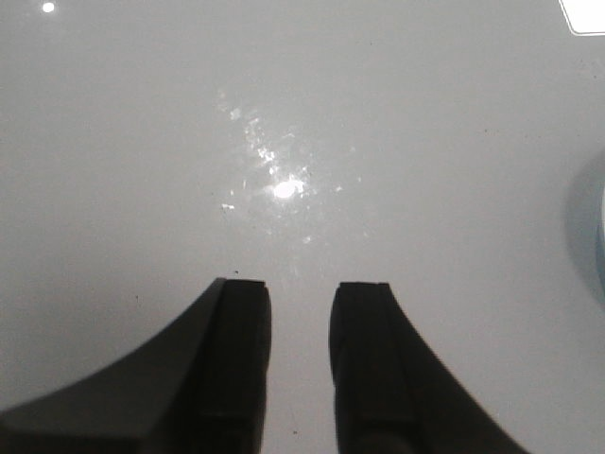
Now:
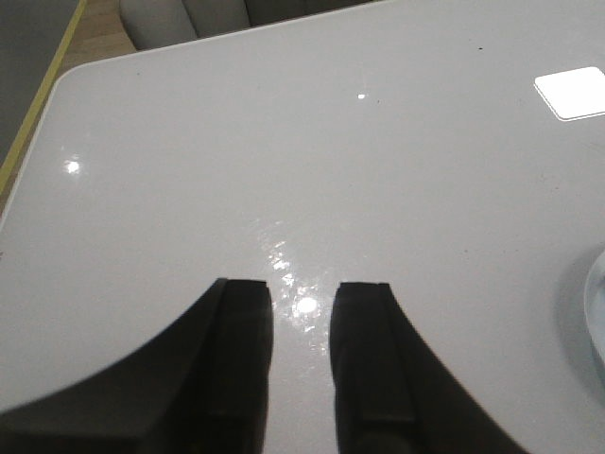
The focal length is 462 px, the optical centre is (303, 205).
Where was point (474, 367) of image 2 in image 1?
[474, 251]
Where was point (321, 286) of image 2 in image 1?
[326, 152]
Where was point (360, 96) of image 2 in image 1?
out of view
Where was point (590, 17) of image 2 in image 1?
out of view
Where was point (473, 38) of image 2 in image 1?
out of view
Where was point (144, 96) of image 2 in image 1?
out of view
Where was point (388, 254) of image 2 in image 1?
[402, 129]
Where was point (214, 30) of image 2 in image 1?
out of view
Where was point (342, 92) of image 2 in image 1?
out of view
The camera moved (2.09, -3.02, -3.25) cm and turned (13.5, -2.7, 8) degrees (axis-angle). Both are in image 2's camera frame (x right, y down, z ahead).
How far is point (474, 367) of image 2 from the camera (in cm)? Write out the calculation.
Same point in image 1: (474, 251)
Lens distortion: small
With the camera's turn undone = (474, 251) rotated by (-13.5, 2.7, -8) degrees = (521, 339)
Parallax in x = 521 - 474 = 47 px
Pixels from centre = 521 - 303 = 218 px
Depth = (focal length * move right - pixels from centre * move ahead) / parallax = (462 * 2.09 - 218 * (-3.25)) / 47 = (965.58 - (-708.5)) / 47 = 1674.08 / 47 = 35.6 cm
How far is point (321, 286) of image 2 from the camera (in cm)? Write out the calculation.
Same point in image 1: (326, 152)
Lens distortion: small
With the camera's turn undone = (326, 152) rotated by (-13.5, 2.7, -8) degrees = (348, 257)
Parallax in y = 257 - 286 = -29 px
Pixels from centre = 257 - 205 = 52 px
Depth = (focal length * move down - pixels from centre * move ahead) / parallax = (462 * (-3.02) - 52 * (-3.25)) / (-29) = (-1395.24 - (-169)) / (-29) = -1226.24 / (-29) = 42.3 cm
